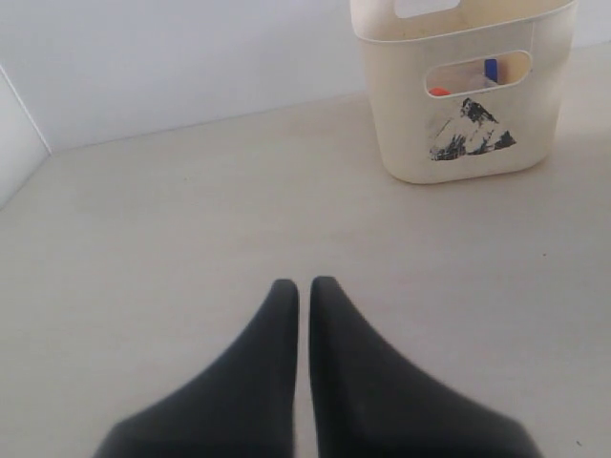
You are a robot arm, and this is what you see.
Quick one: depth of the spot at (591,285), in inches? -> Estimated at 12.7 in.
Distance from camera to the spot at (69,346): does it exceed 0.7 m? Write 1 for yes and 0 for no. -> 0
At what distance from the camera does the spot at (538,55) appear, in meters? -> The depth is 0.364 m.
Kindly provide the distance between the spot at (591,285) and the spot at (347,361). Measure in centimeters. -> Around 30.9 cm.
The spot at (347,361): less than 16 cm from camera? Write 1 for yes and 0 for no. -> 1
